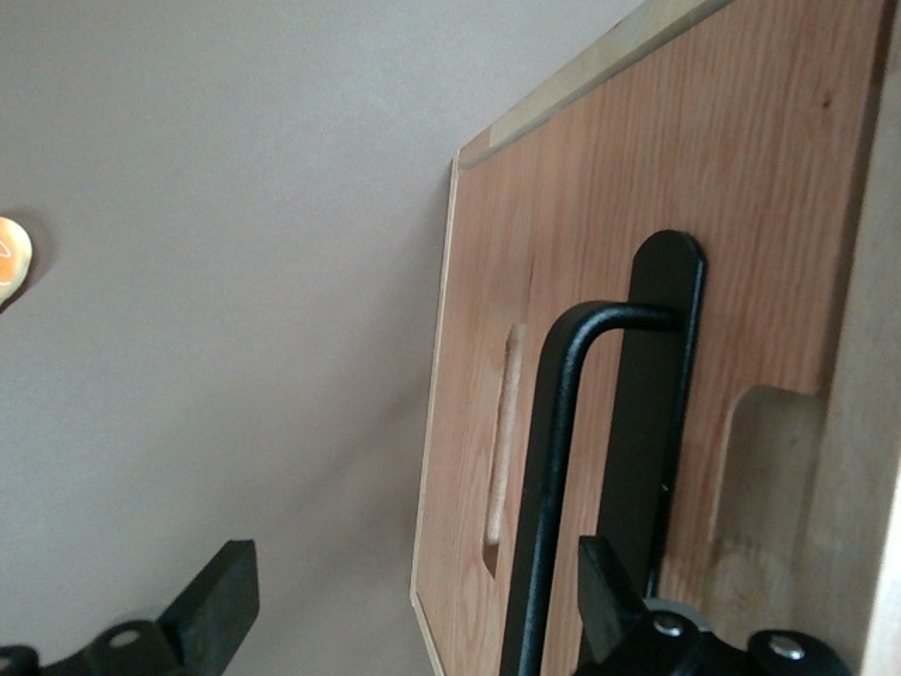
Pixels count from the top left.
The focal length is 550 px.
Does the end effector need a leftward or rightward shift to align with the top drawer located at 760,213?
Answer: right
